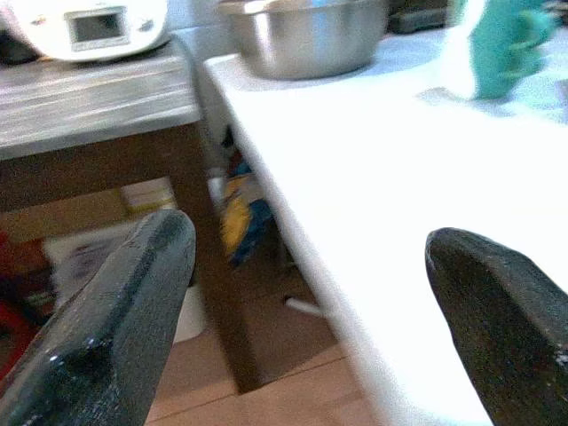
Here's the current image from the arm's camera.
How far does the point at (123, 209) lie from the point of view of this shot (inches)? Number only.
39.0
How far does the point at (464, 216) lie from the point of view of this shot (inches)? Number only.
8.7
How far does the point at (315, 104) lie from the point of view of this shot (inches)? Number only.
16.3
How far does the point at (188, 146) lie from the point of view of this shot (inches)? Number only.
17.9
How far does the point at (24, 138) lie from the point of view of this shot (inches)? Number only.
15.9
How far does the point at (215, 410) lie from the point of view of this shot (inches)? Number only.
33.4
